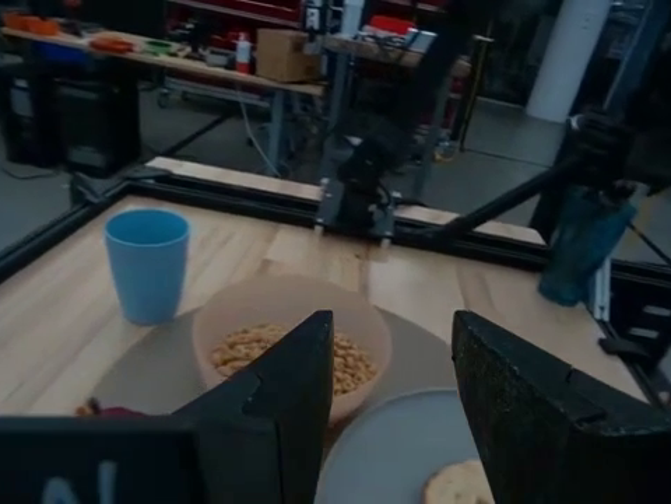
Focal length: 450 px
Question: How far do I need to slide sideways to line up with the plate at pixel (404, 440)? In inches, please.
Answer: 1.1 in to the right

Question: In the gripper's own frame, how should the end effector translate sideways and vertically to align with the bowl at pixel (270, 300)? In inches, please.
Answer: 4.0 in to the left; 5.7 in down

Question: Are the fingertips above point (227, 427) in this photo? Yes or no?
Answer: yes

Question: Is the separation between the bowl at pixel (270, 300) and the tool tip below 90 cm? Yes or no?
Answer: yes

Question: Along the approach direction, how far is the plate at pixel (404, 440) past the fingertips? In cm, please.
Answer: 21.9 cm

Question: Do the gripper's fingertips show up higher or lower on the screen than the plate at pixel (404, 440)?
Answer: higher

